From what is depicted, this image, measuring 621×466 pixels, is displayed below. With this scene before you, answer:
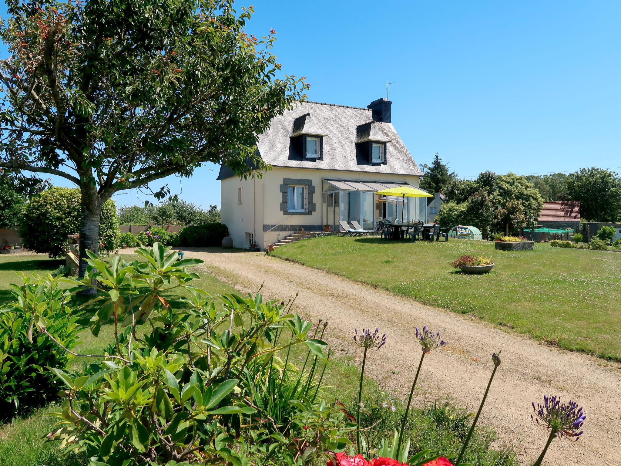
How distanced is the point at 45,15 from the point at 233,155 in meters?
4.14

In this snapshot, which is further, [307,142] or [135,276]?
[307,142]

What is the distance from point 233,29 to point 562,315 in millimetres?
8988

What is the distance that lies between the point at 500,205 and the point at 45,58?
3025 cm

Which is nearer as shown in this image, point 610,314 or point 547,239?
point 610,314

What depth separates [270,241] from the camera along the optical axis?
69.0 ft

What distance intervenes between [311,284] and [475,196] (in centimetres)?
2148

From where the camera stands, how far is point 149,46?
7.43m

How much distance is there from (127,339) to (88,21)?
6830mm

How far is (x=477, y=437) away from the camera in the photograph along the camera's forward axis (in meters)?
3.31

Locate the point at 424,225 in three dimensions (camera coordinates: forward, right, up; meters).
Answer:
(17.94, 5.35, 0.36)

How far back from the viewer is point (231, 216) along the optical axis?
24984 mm

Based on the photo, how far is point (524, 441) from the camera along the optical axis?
11.3 feet

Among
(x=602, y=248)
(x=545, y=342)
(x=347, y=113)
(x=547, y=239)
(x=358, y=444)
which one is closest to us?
(x=358, y=444)

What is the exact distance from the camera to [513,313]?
7738 mm

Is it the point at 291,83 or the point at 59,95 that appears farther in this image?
the point at 291,83

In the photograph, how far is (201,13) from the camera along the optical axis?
8.22 m

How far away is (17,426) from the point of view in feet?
10.5

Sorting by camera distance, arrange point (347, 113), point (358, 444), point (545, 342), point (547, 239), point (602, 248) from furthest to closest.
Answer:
point (547, 239) → point (347, 113) → point (602, 248) → point (545, 342) → point (358, 444)

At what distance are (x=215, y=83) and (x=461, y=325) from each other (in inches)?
277

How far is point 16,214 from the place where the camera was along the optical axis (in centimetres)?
2819

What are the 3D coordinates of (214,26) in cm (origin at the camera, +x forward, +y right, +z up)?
(811, -204, 439)

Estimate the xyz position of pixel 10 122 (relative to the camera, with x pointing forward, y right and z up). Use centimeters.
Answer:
(669, -526, 194)
